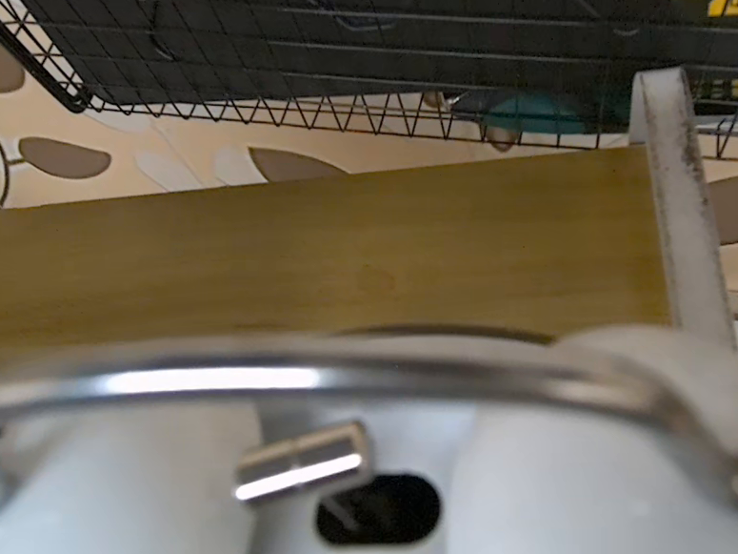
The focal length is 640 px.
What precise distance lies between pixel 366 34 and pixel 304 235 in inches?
2.33

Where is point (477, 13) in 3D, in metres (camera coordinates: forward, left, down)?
(0.182, -0.031, -0.068)

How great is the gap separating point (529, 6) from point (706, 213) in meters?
0.07

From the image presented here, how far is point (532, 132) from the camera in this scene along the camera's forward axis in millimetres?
215

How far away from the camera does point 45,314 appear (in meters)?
0.21

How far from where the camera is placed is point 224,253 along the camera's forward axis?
20.6 centimetres

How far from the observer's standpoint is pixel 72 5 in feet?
0.73

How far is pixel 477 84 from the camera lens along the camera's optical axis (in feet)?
0.67

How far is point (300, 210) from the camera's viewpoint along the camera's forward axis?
20.7 cm

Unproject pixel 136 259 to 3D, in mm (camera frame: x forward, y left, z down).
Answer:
(214, 73, -4)

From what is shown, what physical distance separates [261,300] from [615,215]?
0.342 feet

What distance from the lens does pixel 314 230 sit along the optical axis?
0.659 ft

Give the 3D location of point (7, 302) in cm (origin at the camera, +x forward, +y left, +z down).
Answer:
(21.9, 11.5, 0.9)

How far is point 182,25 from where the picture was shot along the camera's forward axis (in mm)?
218

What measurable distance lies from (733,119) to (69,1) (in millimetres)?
211

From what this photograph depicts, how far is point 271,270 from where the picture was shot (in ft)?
0.65

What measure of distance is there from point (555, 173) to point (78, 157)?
55.5 centimetres
